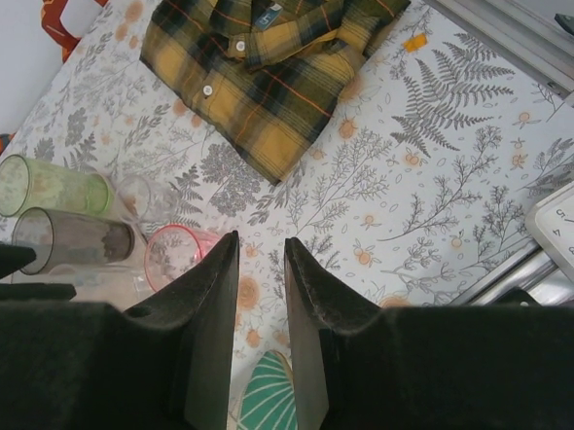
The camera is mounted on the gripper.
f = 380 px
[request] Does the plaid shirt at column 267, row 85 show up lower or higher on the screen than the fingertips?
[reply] The plaid shirt at column 267, row 85 is higher in the picture.
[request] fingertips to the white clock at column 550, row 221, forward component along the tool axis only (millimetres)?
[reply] Around 108 mm to go.
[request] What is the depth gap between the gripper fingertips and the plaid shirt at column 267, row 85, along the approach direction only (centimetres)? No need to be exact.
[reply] About 32 cm.
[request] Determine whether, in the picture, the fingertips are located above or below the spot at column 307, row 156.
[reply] The fingertips appear below the spot at column 307, row 156 in the picture.
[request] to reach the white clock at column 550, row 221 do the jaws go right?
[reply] Yep
